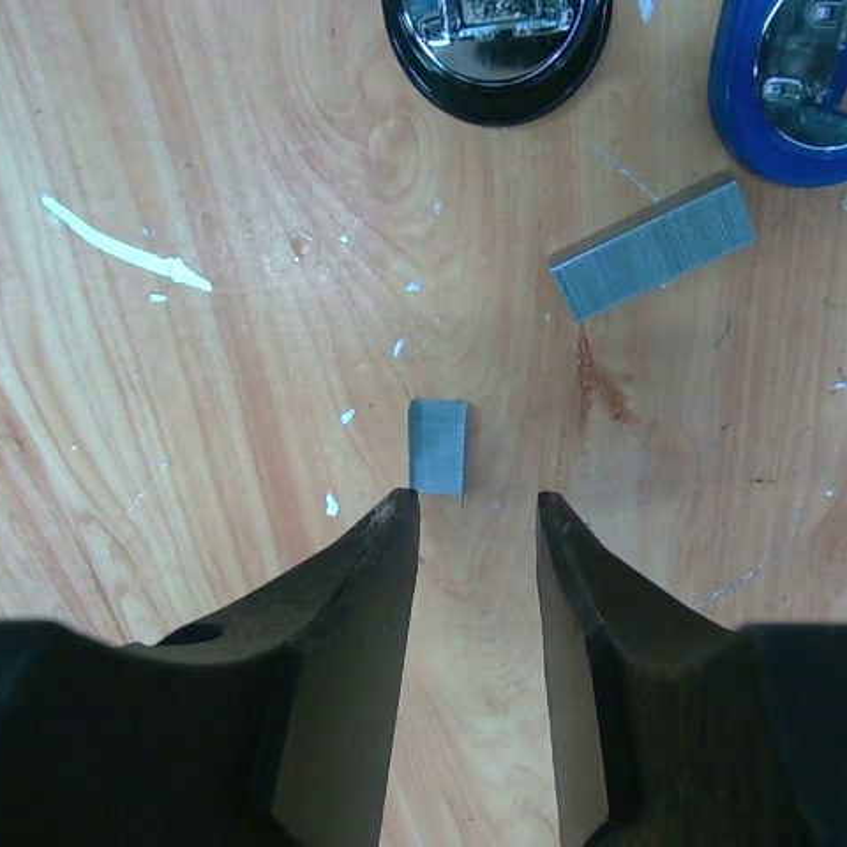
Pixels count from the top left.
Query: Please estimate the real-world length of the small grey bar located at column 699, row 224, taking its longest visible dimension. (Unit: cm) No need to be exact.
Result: around 4 cm
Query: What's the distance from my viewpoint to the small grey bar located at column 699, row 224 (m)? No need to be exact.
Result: Somewhere near 0.12 m.
